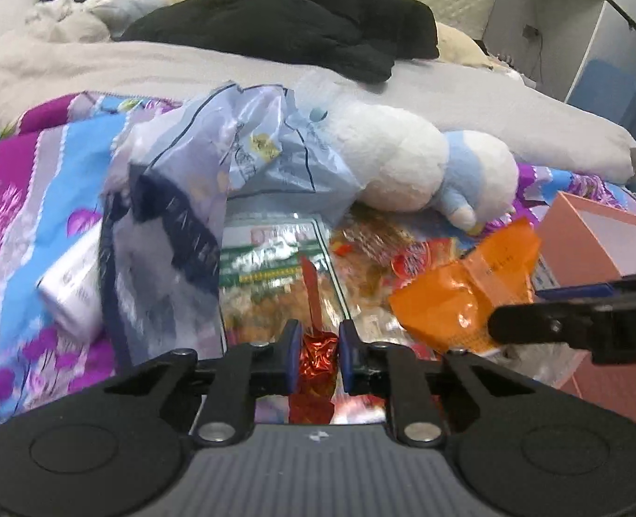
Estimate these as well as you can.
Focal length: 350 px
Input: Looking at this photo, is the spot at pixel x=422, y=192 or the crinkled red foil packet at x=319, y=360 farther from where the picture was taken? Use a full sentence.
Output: When the spot at pixel x=422, y=192 and the crinkled red foil packet at x=319, y=360 are compared by camera distance, the farther is the spot at pixel x=422, y=192.
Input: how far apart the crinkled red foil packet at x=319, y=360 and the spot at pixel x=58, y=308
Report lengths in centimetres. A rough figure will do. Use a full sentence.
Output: As the crow flies, the crinkled red foil packet at x=319, y=360 to the spot at pixel x=58, y=308 is 18 centimetres.
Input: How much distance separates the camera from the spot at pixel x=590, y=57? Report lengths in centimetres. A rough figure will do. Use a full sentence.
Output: Judging by eye, the spot at pixel x=590, y=57 is 120 centimetres from the camera.
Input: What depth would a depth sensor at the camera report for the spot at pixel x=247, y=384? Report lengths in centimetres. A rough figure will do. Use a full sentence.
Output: The distance between the lens and the spot at pixel x=247, y=384 is 8 centimetres.
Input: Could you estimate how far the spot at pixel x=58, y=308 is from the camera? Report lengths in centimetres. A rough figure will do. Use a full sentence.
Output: In this image, the depth of the spot at pixel x=58, y=308 is roughly 18 centimetres.
